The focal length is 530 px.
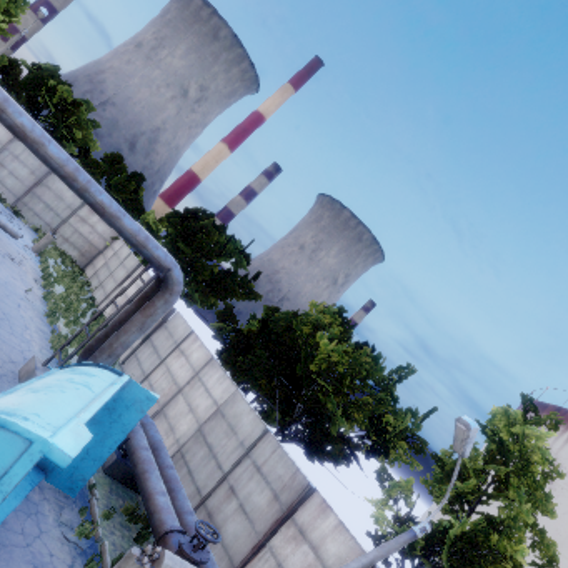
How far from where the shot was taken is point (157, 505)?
12341mm

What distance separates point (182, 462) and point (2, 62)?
3341cm

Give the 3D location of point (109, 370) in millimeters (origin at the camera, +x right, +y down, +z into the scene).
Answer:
(-3815, 1935, 12047)

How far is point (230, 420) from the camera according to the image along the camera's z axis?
58.0 ft

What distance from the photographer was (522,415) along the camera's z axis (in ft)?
57.0

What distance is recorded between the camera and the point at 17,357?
1673 cm

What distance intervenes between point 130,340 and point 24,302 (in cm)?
900

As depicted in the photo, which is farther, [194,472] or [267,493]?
[194,472]

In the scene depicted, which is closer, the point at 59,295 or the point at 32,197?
the point at 59,295

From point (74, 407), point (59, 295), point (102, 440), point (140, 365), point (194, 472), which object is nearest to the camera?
point (74, 407)

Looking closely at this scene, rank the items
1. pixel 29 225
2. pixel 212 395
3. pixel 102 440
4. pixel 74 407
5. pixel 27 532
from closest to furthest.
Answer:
pixel 74 407, pixel 27 532, pixel 102 440, pixel 212 395, pixel 29 225

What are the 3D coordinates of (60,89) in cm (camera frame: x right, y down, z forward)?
(-1631, -1431, 4135)

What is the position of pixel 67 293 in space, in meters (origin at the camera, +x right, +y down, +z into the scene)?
(-11.45, 0.60, 29.48)

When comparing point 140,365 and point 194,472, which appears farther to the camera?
point 140,365

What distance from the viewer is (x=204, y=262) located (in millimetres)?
34729

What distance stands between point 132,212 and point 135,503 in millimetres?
34306

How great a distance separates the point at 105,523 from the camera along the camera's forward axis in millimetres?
12452

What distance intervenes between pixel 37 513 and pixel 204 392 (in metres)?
9.51

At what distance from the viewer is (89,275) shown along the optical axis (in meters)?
39.1

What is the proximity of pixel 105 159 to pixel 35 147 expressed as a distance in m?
32.1

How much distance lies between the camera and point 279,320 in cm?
2109

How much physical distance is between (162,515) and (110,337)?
5566 millimetres

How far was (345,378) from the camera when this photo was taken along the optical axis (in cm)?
2003
